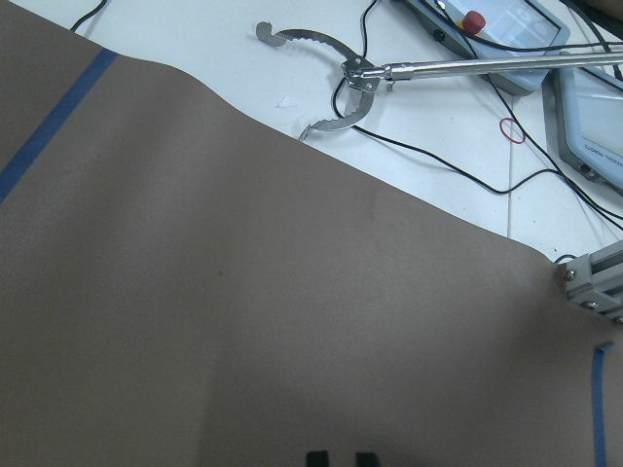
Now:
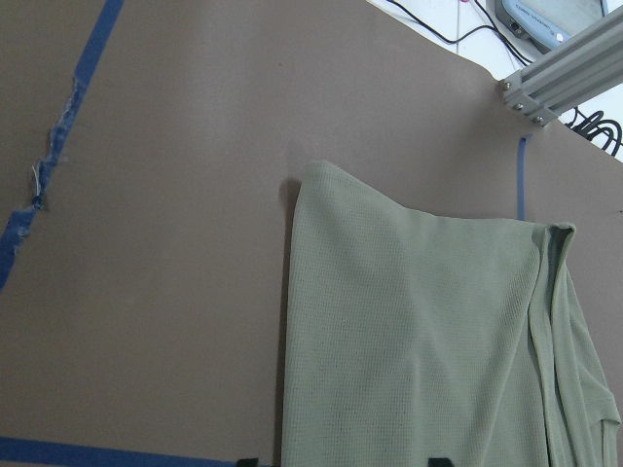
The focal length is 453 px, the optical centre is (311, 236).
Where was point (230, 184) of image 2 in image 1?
out of view
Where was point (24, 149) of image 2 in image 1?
out of view
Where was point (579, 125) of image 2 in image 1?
out of view
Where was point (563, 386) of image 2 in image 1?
out of view
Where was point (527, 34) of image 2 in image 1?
[601, 178]
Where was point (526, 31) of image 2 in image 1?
[600, 175]
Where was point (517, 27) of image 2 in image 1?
[588, 170]
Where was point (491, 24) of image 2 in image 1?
[553, 168]
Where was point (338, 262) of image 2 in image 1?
out of view
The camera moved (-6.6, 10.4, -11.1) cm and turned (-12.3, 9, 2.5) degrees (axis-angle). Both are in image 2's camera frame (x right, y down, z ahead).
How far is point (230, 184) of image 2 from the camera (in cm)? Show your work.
In image 1: out of view, so can't triangulate
Depth ≈ 30.5 cm
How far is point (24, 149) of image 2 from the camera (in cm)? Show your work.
In image 1: out of view, so can't triangulate
Depth ≈ 25.0 cm
